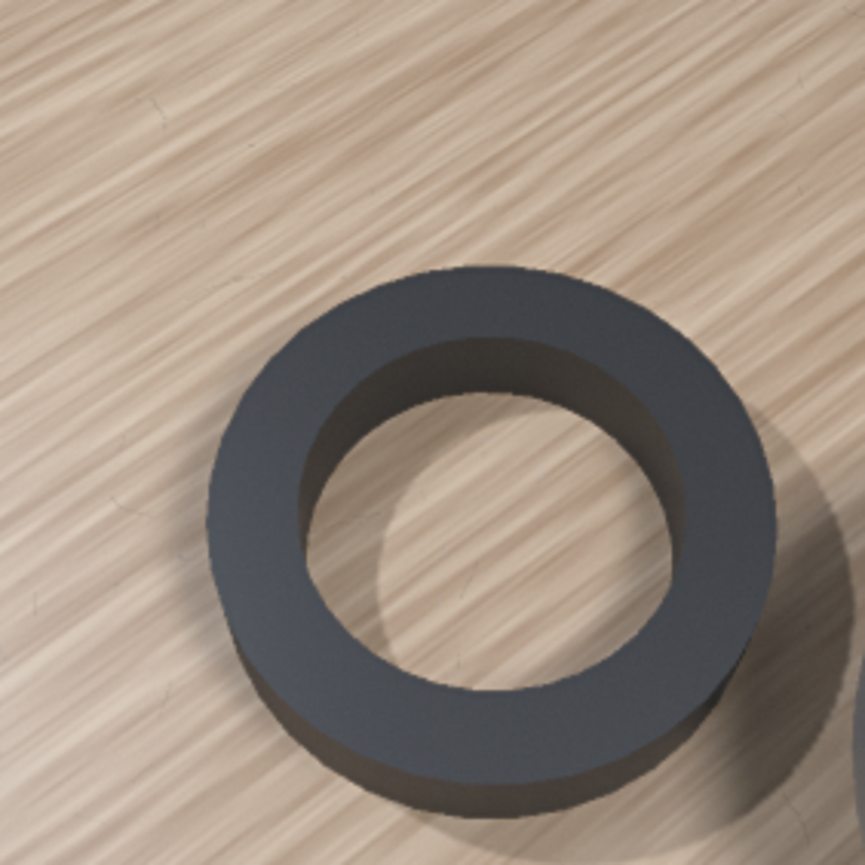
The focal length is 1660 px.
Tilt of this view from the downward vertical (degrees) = 28 degrees
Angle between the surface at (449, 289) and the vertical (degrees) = 90 degrees
